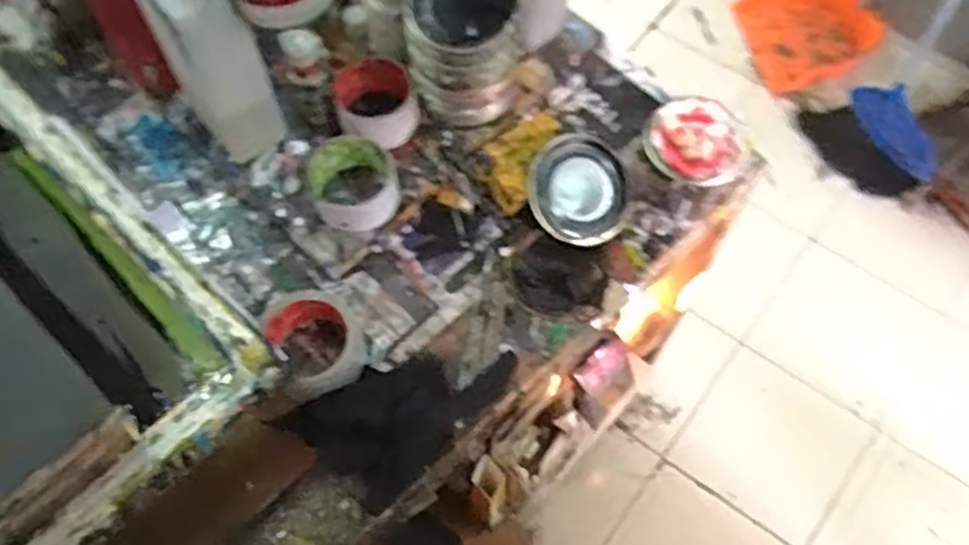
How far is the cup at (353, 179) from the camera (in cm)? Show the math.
Opposite edges: (353, 135), (353, 233)
Real span ≈ 9.7 cm
Span in the image = 233 - 135 = 98 px
Focal length ≈ 800 px
Distance from the camera = focal length × real span / span in the image = 800 × 9.7 / 98 = 79.2 cm
